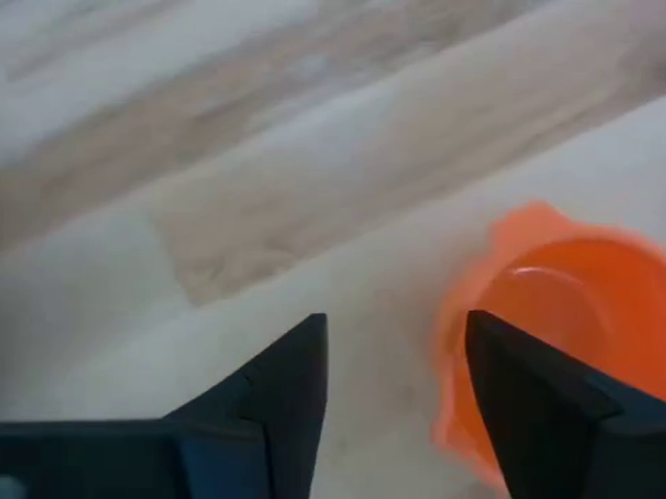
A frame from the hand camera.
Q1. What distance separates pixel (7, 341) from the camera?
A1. Around 0.153 meters

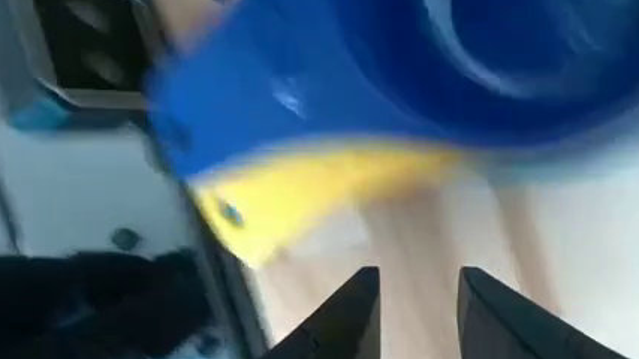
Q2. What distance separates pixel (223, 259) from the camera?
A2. Around 0.192 meters

